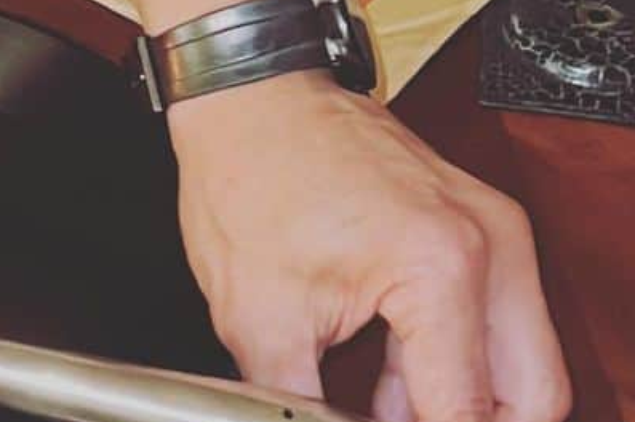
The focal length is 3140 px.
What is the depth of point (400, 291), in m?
0.993
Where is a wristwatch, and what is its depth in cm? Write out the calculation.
Location: (258, 43)
Endpoints: (128, 71), (362, 19)
Size in the image = √((362 − 128)² + (71 − 19)²) = 240 px
Real size ≈ 8.1 cm
Depth = focal length × real size ÷ size in the image = 3140 × 8.1 ÷ 240 = 106.0 cm
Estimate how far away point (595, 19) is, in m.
1.210
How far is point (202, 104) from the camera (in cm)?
106.5
